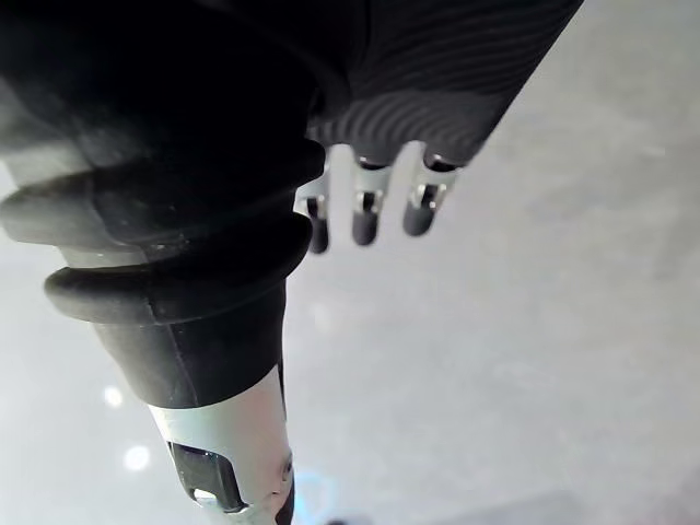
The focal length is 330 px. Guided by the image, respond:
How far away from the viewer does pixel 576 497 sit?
0.322 metres

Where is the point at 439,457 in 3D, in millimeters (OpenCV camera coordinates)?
(103, 191, 348)

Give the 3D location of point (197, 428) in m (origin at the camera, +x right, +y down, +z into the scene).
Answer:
(-0.035, 0.037, 0.080)

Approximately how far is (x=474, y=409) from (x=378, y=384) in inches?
4.04

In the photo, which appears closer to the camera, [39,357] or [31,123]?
[31,123]

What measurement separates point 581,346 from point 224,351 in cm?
39.4

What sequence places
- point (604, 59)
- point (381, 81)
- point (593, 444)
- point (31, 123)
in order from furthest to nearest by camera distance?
point (604, 59), point (593, 444), point (381, 81), point (31, 123)

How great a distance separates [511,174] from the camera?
39.1cm

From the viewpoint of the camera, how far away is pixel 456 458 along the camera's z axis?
13.58 inches

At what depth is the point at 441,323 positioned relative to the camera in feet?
1.222

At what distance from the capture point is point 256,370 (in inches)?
3.21

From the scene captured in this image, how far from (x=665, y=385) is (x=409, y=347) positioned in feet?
0.835

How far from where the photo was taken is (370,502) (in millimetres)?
350

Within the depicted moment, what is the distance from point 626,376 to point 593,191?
0.201 meters

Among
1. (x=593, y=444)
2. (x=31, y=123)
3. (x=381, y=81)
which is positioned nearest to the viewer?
(x=31, y=123)

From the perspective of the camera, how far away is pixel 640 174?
14.47 inches

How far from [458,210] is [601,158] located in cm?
16.9

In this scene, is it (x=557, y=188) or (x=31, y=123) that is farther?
(x=557, y=188)

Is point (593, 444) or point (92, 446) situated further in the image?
point (92, 446)

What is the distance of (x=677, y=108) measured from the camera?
37.3 cm

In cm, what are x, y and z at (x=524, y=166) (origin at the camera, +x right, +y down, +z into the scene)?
(21.6, -12.9, 39.0)

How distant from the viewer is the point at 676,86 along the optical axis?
1.237 feet

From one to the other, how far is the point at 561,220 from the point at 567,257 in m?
0.043
